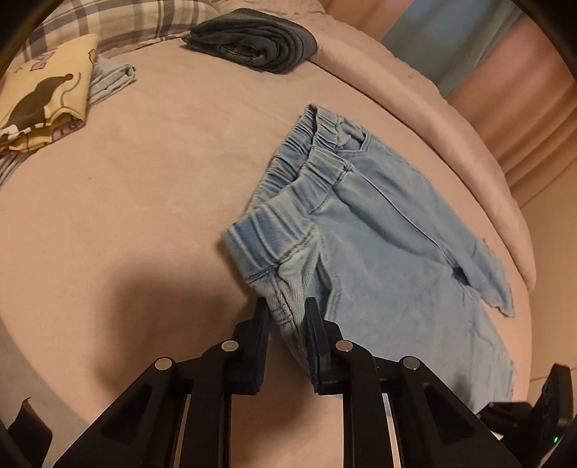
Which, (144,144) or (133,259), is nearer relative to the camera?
(133,259)

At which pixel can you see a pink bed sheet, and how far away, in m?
(126, 187), 0.127 m

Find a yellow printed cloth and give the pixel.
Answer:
[43, 90]

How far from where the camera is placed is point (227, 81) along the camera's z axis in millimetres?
230

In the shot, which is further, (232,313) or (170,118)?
(170,118)

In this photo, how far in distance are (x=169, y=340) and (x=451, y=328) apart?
27.0 centimetres

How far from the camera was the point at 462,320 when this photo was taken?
197mm

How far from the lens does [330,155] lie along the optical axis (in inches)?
7.06

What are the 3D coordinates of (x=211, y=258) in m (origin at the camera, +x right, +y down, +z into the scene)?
(-0.048, 0.010, 0.136)

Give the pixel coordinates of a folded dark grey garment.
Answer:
(252, 39)

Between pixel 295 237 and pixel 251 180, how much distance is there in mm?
71

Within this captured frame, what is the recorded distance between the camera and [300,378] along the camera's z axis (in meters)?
0.123

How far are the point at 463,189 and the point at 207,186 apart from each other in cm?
53.4

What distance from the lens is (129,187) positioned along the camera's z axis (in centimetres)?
12.9

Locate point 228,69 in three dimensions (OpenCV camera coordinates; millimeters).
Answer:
(-86, -255, 248)

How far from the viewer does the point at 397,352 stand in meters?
0.148

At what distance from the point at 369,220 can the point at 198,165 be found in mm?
149

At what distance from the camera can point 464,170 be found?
0.384 meters

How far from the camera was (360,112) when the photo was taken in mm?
320

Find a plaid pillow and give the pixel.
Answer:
(119, 21)

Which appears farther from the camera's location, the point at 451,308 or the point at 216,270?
the point at 451,308
